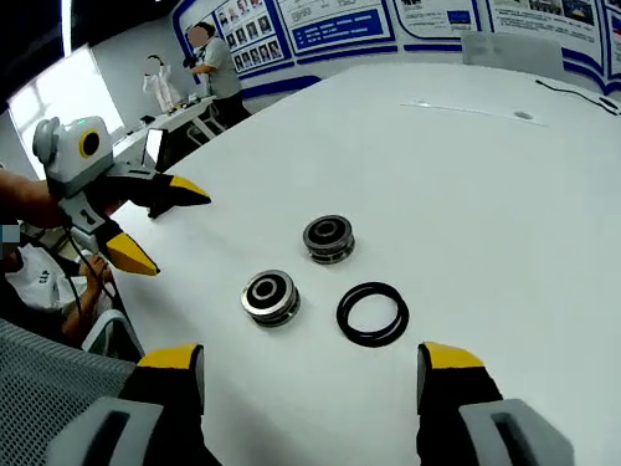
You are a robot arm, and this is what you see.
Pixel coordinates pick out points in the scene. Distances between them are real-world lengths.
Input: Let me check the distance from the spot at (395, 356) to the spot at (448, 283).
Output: 6.6cm
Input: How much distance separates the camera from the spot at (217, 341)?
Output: 18.6cm
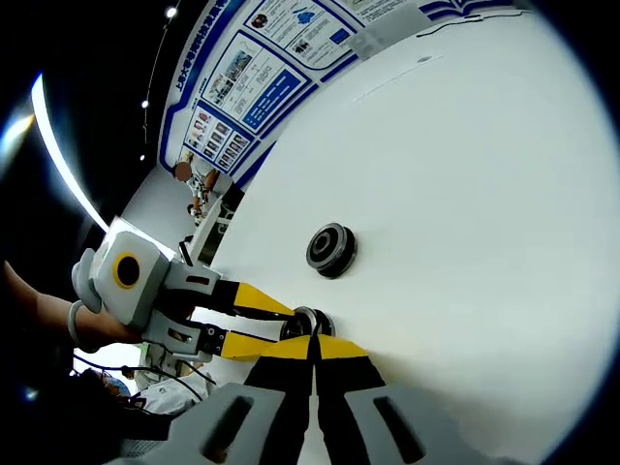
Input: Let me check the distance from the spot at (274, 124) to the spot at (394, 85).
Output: 247.0cm
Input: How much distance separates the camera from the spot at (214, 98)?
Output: 201.7cm
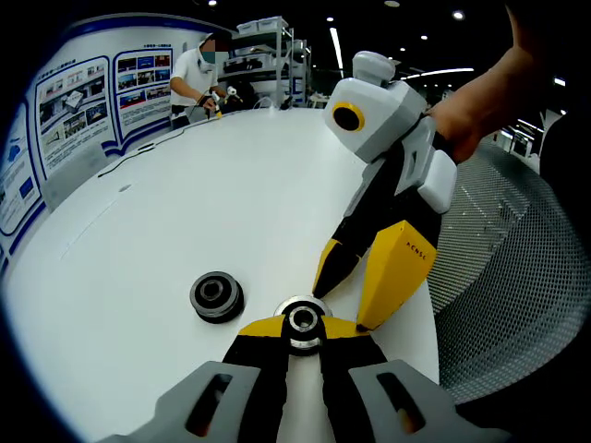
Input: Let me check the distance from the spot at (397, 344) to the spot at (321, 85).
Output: 518.5cm
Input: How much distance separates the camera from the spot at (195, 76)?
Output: 98.6cm
